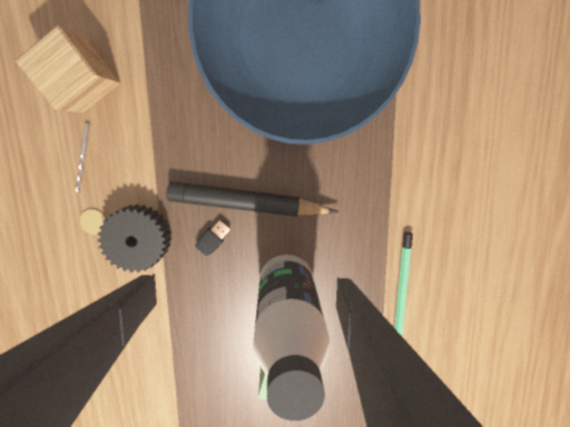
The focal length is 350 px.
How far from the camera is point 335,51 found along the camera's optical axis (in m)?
0.27

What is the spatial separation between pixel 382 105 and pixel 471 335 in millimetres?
242

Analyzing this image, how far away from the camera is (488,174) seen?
303 mm

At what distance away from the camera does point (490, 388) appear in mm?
353

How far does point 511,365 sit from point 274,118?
334 millimetres

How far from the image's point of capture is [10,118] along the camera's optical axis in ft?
0.92

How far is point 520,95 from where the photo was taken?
28.9cm

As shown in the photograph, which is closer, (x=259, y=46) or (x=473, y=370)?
(x=259, y=46)

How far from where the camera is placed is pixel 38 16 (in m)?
0.27

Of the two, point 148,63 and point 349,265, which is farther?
point 349,265

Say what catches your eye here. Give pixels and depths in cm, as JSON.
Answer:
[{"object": "gear", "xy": [126, 245], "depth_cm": 28.6}, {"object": "pencil", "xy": [403, 280], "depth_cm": 31.5}, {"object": "bottle", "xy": [291, 338], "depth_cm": 19.8}, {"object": "marker", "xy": [243, 199], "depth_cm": 28.4}, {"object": "coin", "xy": [91, 220], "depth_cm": 30.0}, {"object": "plug", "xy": [212, 238], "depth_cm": 29.8}]

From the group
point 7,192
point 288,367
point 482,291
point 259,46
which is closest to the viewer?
point 288,367

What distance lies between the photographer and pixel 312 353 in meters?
0.20

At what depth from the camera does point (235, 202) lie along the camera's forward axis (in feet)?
0.93

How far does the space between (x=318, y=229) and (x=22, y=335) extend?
29.2 cm

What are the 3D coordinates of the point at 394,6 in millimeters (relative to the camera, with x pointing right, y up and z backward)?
(79, 149, -250)

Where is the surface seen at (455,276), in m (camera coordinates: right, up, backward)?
(0.159, -0.059, -0.324)

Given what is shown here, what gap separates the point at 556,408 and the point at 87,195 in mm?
504
